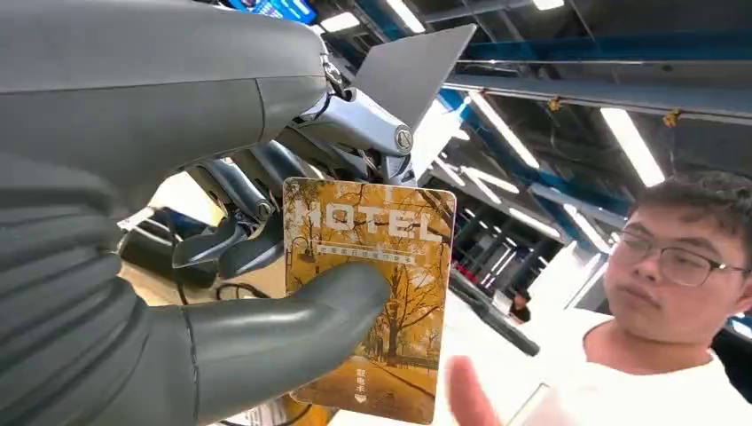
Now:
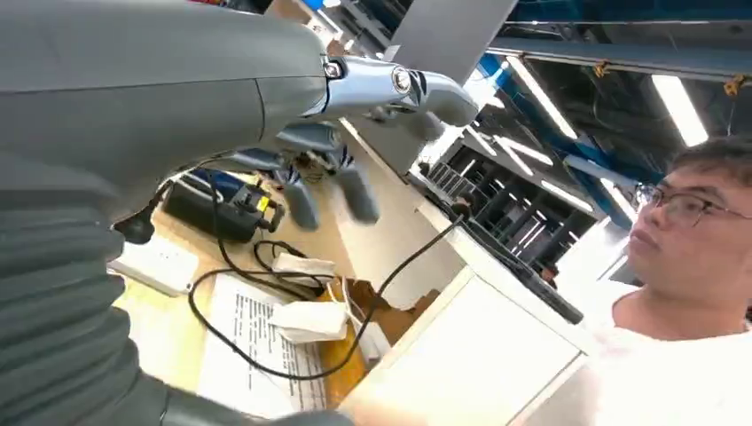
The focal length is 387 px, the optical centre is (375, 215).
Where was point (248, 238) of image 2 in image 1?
[209, 283]
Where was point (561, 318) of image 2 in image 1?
[520, 351]
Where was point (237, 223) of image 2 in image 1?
[197, 268]
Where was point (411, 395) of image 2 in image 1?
out of view
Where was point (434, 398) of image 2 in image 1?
out of view
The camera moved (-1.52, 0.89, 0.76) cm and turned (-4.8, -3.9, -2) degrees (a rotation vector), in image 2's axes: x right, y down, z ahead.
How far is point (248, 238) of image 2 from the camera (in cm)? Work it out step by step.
In image 1: (209, 283)
Lens distortion: small
With the camera's turn undone = (209, 283) rotated by (4.8, 3.9, 2) degrees = (239, 244)
Parallax in x = 239 - 248 = -9 px, too small to triangulate
Depth ≈ 56.8 cm
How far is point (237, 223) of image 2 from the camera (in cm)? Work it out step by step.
In image 1: (197, 268)
Lens distortion: small
With the camera's turn undone = (197, 268) rotated by (4.8, 3.9, 2) degrees = (228, 229)
Parallax in x = 228 - 237 = -9 px, too small to triangulate
Depth ≈ 54.5 cm
